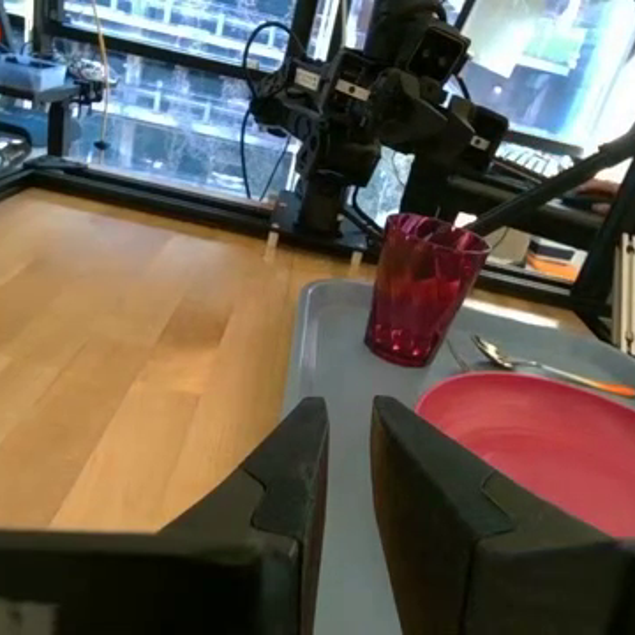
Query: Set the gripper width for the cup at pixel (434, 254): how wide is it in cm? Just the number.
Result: 7.3
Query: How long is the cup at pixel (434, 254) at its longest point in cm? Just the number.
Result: 13.0
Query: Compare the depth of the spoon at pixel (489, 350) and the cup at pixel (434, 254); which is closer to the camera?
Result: cup
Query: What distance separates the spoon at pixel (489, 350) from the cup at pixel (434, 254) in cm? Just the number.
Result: 15.0
